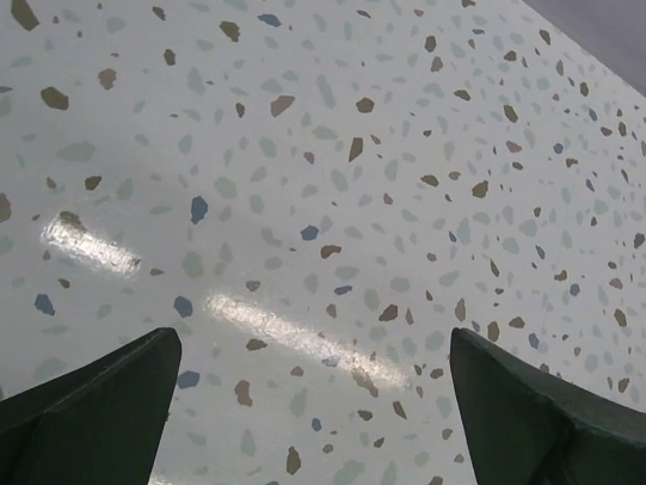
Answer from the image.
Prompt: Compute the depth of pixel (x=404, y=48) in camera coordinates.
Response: ~45.7cm

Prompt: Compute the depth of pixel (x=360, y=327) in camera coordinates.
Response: ~37.8cm

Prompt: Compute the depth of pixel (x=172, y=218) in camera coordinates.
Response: ~34.4cm

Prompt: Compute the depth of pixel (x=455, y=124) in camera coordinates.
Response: ~46.0cm

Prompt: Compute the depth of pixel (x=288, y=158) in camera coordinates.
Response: ~38.8cm

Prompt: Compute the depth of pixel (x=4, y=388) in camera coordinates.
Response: ~28.6cm

